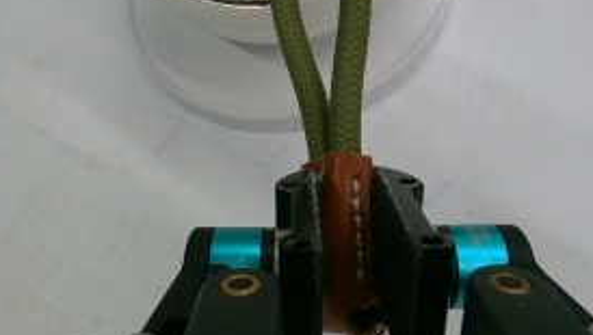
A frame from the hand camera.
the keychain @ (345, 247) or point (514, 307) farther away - the keychain @ (345, 247)
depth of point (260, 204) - 8.7 inches
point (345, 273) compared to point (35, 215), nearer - point (345, 273)
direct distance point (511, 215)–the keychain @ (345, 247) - 5.0 inches
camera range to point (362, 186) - 4.1 inches
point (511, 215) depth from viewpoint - 7.8 inches
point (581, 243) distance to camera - 7.5 inches
